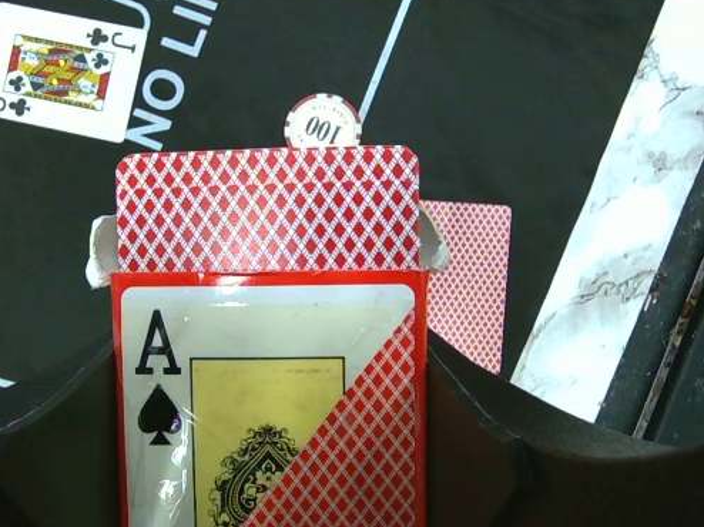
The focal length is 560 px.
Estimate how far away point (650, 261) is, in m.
0.28
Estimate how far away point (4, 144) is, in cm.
30.6
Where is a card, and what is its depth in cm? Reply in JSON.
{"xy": [59, 71], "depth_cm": 30.4}
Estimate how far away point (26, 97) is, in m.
0.30
